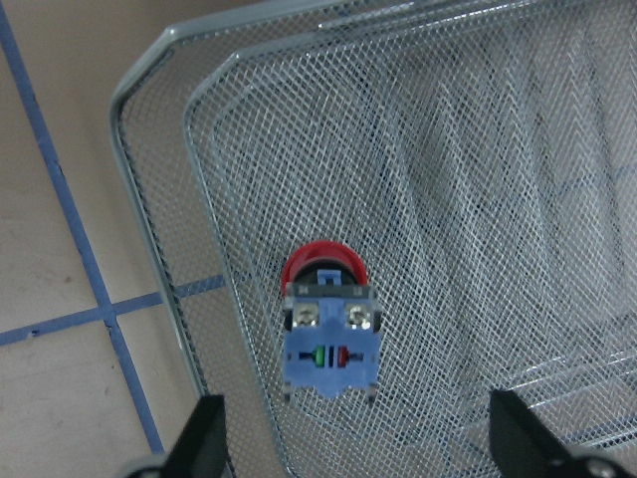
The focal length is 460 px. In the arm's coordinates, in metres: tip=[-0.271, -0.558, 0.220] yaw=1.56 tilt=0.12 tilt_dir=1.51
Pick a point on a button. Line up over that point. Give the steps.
Button: pixel (328, 334)
Where the gripper would land: (331, 348)
Gap right in the picture ≈ -0.001 m
Gap up in the picture ≈ 0.007 m
Picture right, in the arm's axes = (cos(yaw), sin(yaw)) = (cos(1.56), sin(1.56)) = (0.011, 1.000)
Picture up, in the arm's axes = (-sin(yaw), cos(yaw)) = (-1.000, 0.011)
Move = gap right × picture right + gap up × picture up = -0.001 × (0.011, 1.000) + 0.007 × (-1.000, 0.011) = (-0.007, -0.001) m
Goal = tip + move = (-0.271, -0.558) + (-0.007, -0.001) = (-0.278, -0.559) m
Distance to move = √((-0.007)² + (-0.001)²) = 0.007 m
Lined up to begin with (within 0.02 m)? 0.007 < 0.02, so yes
